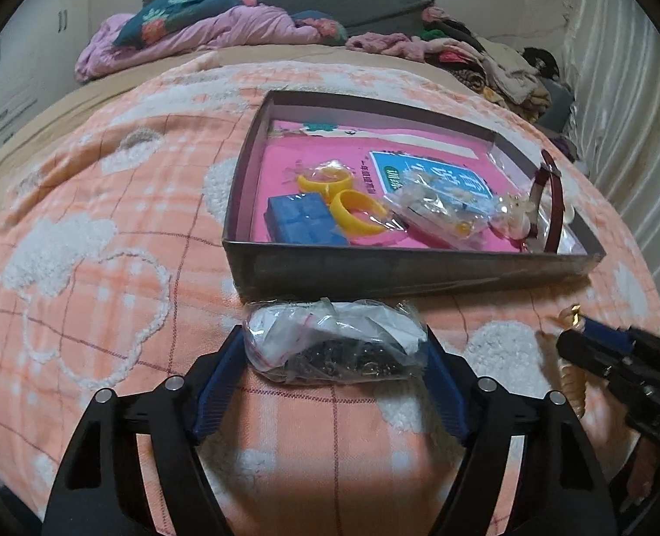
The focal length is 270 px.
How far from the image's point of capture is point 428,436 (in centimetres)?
10.0

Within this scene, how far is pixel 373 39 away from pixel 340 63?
69.7 centimetres

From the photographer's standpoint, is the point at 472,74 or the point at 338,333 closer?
the point at 338,333

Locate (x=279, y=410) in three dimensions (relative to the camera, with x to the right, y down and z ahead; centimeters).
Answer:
(-2.1, 6.0, 10.0)

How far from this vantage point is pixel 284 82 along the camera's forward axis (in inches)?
15.15

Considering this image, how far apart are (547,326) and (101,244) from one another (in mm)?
316

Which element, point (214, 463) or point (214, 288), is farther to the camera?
point (214, 288)

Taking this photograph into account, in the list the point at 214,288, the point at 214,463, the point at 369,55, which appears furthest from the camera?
the point at 369,55

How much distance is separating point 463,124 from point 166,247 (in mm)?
349

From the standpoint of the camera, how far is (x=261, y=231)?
0.496ft

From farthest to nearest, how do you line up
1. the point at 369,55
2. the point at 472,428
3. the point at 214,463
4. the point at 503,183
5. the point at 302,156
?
the point at 369,55 → the point at 503,183 → the point at 302,156 → the point at 214,463 → the point at 472,428

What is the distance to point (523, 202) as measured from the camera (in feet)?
0.57

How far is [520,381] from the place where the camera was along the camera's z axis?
0.391 ft

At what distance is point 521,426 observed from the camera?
0.182 ft

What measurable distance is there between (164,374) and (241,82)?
476 mm

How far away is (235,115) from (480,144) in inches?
12.32

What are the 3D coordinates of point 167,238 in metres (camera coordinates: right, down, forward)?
(-0.099, -0.018, 0.141)

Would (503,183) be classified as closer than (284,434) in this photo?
No

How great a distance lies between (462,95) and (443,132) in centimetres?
46.0

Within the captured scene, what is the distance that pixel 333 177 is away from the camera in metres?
0.18

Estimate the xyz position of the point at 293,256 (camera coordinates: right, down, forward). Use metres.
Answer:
(-0.014, -0.005, 0.101)

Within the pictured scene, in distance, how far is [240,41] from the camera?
2.946ft

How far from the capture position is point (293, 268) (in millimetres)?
107
